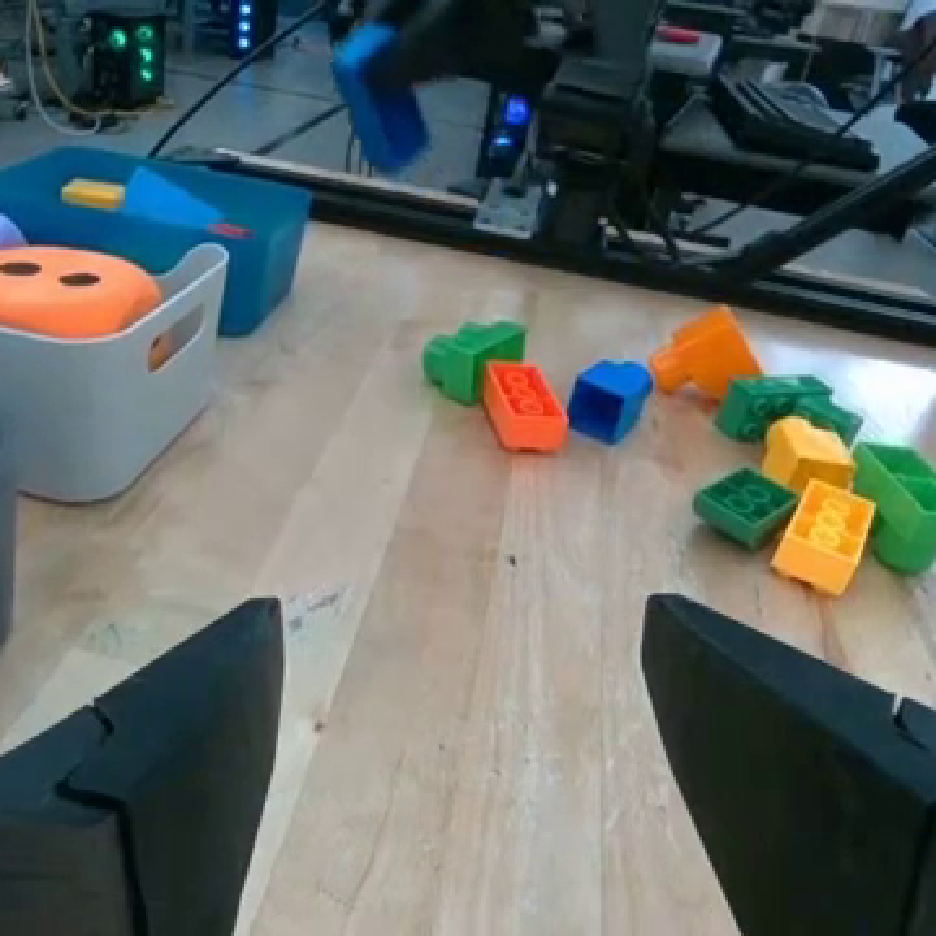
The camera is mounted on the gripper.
Printed on a clear overhead transparency and flipped over, which side of the blue brick at (614, 386) would the orange brick at (822, 547) show up on, right or left?
left
After the blue brick at (614, 386) and the orange brick at (822, 547) trade places, the blue brick at (614, 386) ends up on which side of where it started in the image, right or left?
right
Suppose the image is cut down the middle and the two halves trade places. Would the green brick at (747, 505) then sit in the right-hand half?
no
